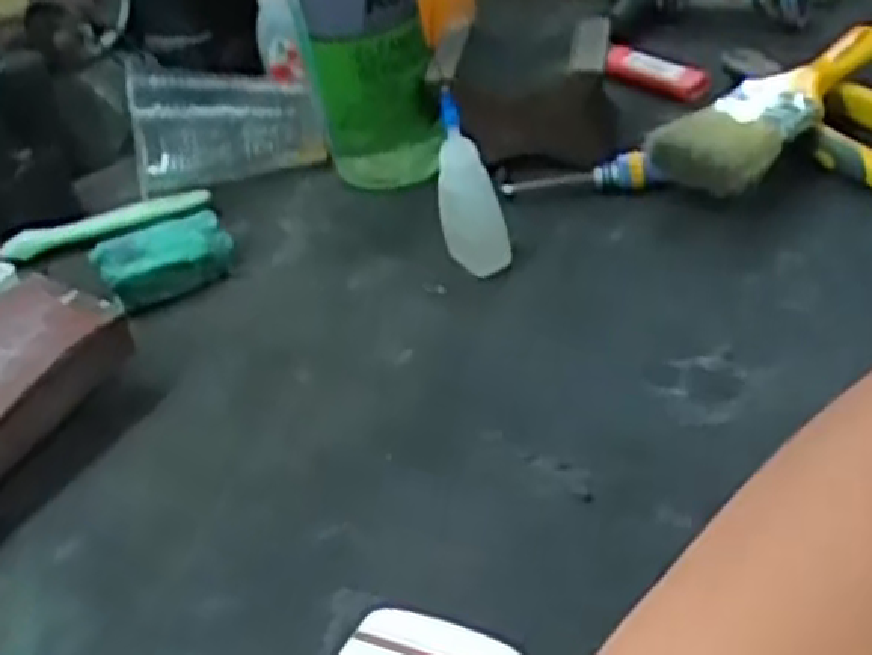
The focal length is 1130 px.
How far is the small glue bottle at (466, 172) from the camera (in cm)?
51.5
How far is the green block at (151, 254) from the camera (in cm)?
53.7
